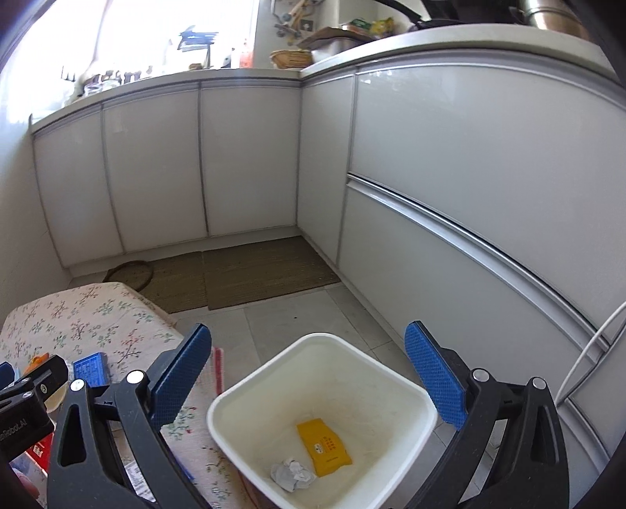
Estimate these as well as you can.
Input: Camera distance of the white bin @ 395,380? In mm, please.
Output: around 277 millimetres
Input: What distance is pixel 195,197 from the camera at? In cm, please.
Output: around 85.8 centimetres
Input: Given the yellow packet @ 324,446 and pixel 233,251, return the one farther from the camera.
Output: pixel 233,251
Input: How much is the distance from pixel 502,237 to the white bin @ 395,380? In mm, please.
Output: around 261 millimetres
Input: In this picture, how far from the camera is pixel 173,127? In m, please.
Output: around 0.683 metres
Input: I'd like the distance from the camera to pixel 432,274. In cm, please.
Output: around 42.9 centimetres
